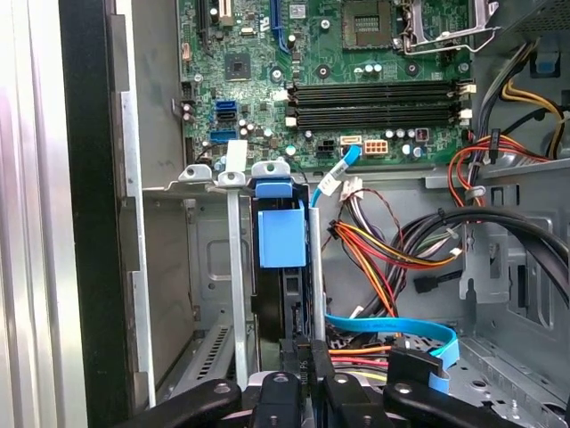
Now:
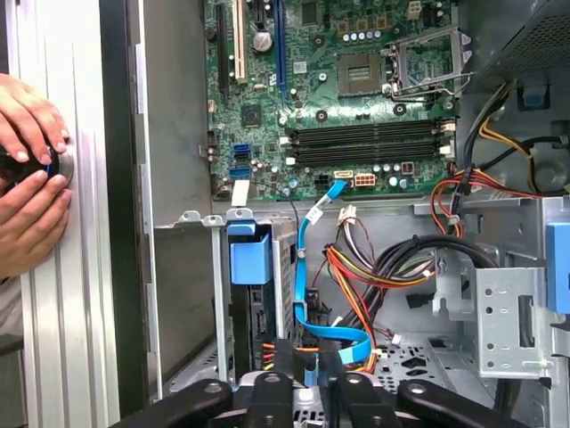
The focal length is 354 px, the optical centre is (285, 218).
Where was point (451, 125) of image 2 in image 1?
[472, 86]
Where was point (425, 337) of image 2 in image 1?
hidden
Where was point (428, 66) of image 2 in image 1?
[443, 21]
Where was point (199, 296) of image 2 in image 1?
[176, 290]
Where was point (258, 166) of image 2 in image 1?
[248, 128]
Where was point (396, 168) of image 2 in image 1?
[411, 134]
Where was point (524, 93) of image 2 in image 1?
[537, 59]
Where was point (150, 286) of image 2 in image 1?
[137, 275]
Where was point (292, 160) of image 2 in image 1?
[293, 121]
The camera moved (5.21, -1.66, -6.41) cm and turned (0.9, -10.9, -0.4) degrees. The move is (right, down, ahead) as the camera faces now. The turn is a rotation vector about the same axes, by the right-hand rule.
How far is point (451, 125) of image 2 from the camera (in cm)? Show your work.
Same point in image 1: (472, 86)
Lens distortion: small
With the camera's turn undone = (472, 86) rotated by (-0.9, 10.9, 0.4) degrees = (569, 77)
Disparity in x = 569 - 451 = 118 px
Pixels from centre = 569 - 285 = 284 px
Depth = (focal length * move right - pixels from centre * move ahead) / disparity = (354 * 5.21 - 284 * (-6.41)) / 118 = (1844.34 - (-1820.44)) / 118 = 3664.78 / 118 = 31.1 cm
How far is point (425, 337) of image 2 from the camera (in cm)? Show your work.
Same point in image 1: hidden, so can't triangulate
Depth by eye: about 35.0 cm
